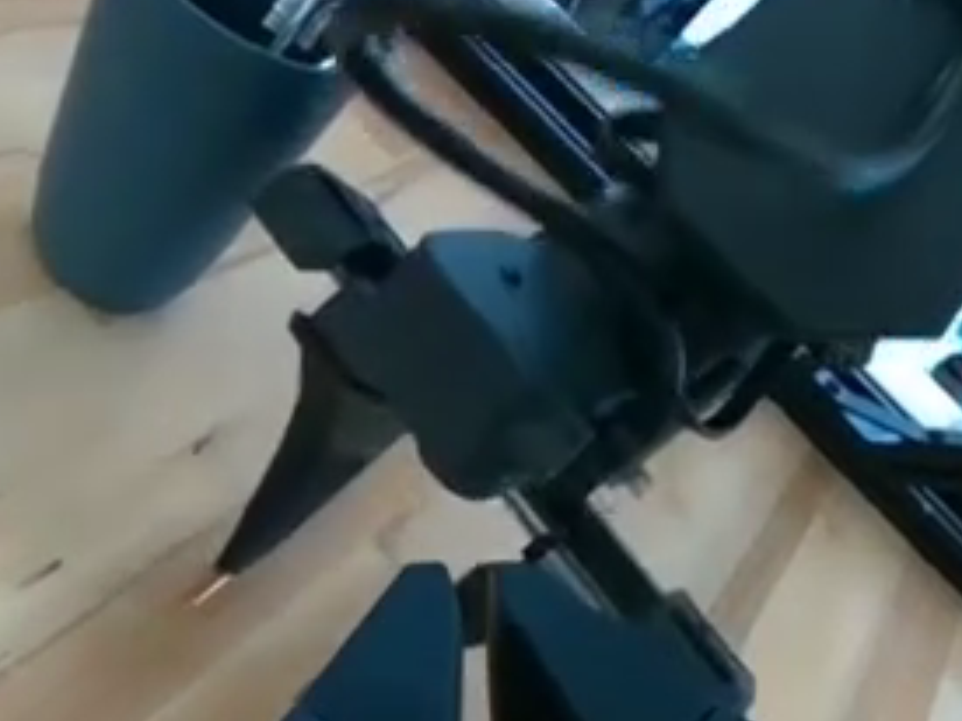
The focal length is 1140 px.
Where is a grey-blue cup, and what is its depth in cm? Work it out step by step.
Pixel: (190, 113)
Opposite edges: (69, 66), (308, 146)
Span in pixels = sqrt((308 - 69)^2 + (146 - 66)^2) = 252 px
Physical span: about 7.4 cm
Depth = focal length * physical span / span in pixels = 1140 * 7.4 / 252 = 33.5 cm
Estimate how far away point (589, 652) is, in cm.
8.4
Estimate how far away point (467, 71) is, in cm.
63.3
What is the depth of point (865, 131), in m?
0.19
